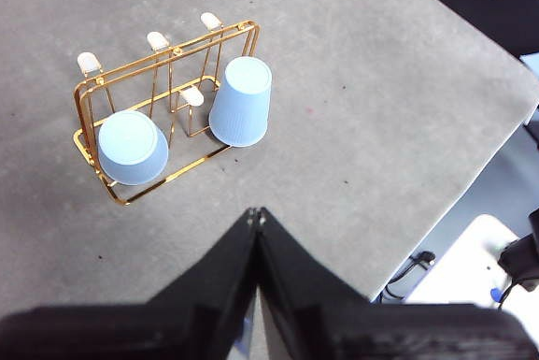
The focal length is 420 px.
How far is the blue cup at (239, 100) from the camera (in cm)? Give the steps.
Real size: about 6.7 cm
Edges: (215, 98), (268, 104)
Apparent size = sqrt((268 - 215)^2 + (104 - 98)^2) = 53 px
Distance from the camera = focal length * real size / apparent size = 420 * 6.7 / 53 = 53.1 cm
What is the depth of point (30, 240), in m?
0.50
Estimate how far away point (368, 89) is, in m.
0.75
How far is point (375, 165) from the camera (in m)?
0.66
